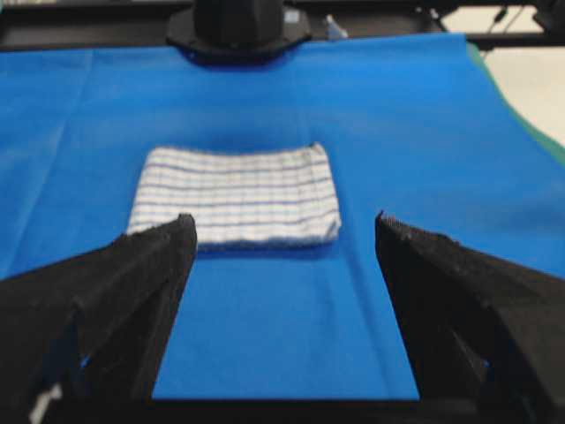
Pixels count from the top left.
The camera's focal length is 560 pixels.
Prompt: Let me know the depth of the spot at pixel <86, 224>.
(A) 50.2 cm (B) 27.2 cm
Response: (A) 50.2 cm

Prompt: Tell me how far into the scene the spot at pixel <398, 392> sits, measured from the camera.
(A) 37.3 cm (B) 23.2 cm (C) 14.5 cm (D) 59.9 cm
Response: (A) 37.3 cm

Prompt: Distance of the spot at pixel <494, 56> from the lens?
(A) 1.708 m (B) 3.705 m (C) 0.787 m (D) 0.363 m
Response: (C) 0.787 m

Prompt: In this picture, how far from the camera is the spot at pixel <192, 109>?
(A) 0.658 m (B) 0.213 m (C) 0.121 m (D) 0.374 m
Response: (A) 0.658 m

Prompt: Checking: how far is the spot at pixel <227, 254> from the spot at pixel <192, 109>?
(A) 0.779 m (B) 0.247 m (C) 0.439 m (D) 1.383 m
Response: (B) 0.247 m

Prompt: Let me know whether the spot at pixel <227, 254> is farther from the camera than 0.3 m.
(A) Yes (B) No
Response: (A) Yes

